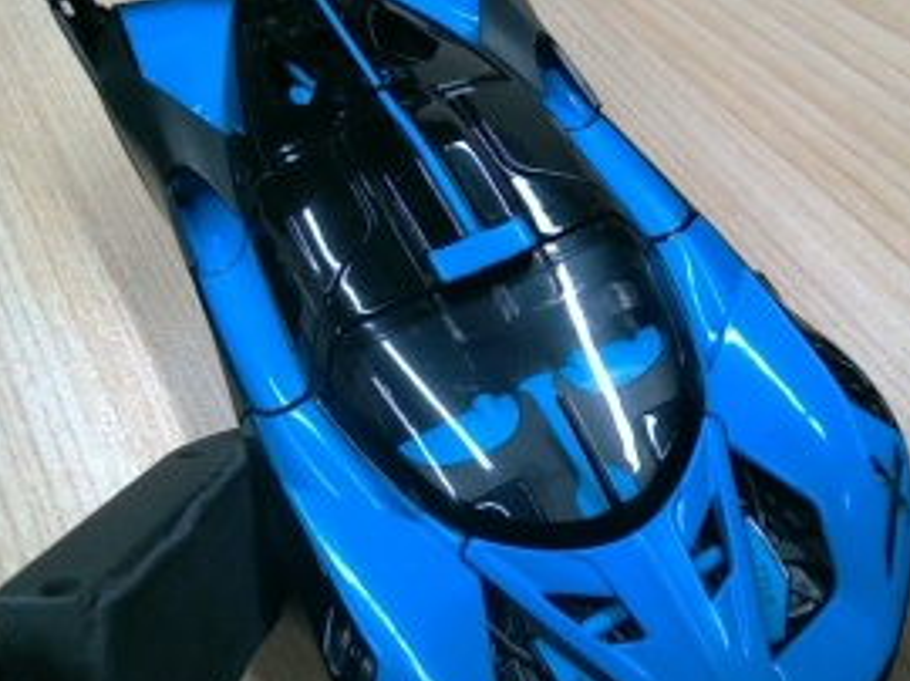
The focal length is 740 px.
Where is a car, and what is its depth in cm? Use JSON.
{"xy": [588, 456], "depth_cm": 7.2}
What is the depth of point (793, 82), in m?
0.145
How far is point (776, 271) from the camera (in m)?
0.123
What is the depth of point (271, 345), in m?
0.078
